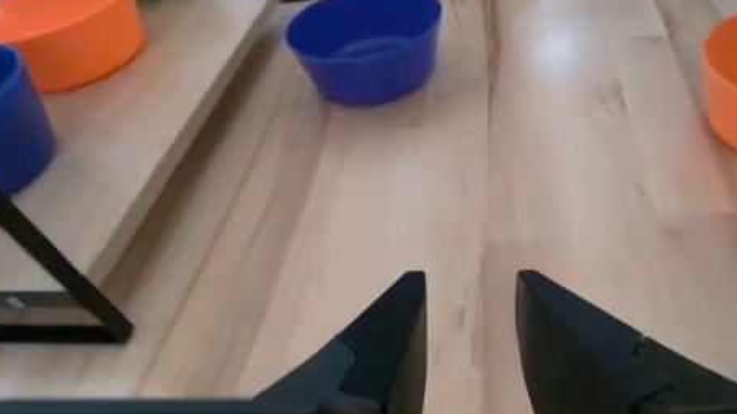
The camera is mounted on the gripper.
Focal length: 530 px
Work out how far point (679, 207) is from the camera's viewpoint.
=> 272 mm or so.
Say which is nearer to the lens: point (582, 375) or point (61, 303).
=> Point (582, 375) is closer to the camera.
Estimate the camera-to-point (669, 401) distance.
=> Maybe 53 mm.
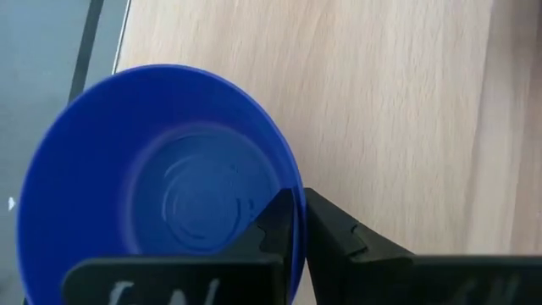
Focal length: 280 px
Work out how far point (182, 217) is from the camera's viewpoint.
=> 139 mm or so.
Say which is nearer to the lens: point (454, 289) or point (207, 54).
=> Point (454, 289) is closer to the camera.
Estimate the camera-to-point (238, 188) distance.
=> Maybe 135 mm.
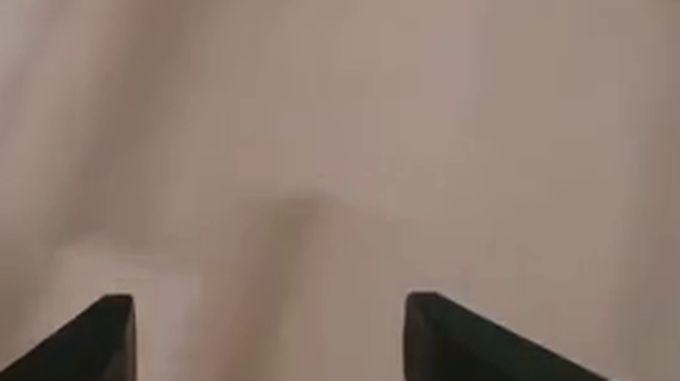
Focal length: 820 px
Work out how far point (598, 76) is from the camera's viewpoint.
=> 206 mm or so.
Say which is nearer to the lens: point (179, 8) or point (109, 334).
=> Point (109, 334) is closer to the camera.
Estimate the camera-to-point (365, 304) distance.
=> Maybe 192 mm.
